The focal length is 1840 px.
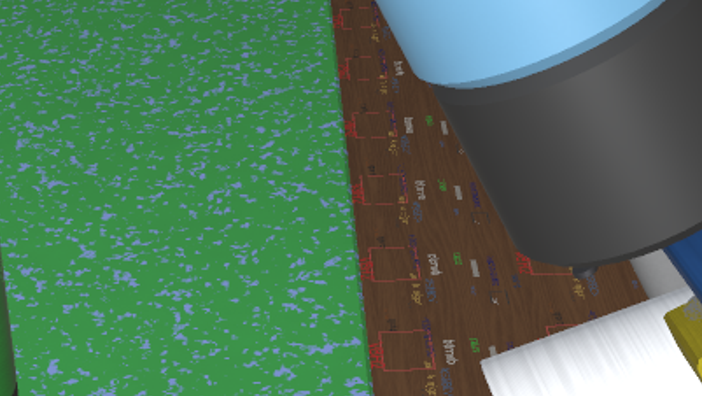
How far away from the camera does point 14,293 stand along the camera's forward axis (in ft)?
2.749

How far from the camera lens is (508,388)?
0.376 metres

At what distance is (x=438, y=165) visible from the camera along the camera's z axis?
2.453 meters

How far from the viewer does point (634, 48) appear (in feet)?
1.089

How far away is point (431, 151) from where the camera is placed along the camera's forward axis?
8.166 feet

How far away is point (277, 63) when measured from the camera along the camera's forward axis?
1.052 m
